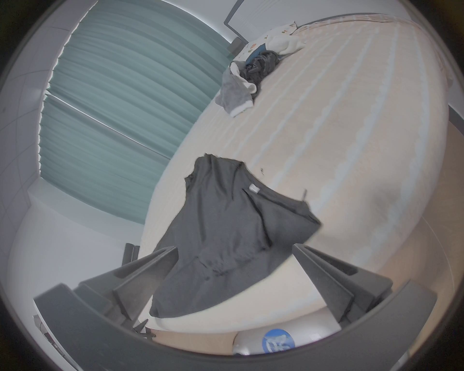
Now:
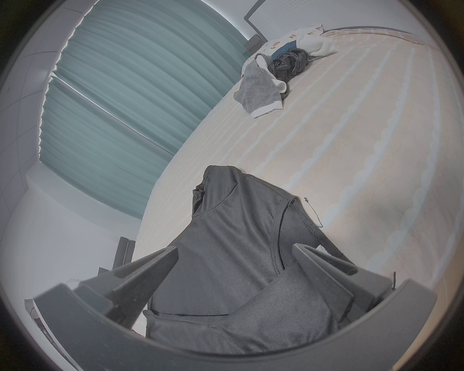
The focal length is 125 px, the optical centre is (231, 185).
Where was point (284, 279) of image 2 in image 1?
[244, 226]
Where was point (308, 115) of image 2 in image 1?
[269, 109]
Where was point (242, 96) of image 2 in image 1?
[221, 100]
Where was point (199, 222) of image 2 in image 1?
[192, 206]
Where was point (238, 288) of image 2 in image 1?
[218, 245]
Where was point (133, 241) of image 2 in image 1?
[138, 246]
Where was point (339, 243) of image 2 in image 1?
[283, 196]
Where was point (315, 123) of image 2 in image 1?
[273, 114]
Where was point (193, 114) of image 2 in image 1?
[185, 119]
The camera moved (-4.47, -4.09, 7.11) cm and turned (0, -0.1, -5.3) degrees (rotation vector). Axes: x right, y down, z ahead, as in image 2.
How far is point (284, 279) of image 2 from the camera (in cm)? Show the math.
Match in image 1: (244, 226)
Lens distortion: too large to triangulate
Depth by eye ≈ 11.3 cm
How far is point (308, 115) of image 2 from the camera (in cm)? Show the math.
Match in image 1: (269, 109)
Lens distortion: too large to triangulate
Depth by eye ≈ 22.0 cm
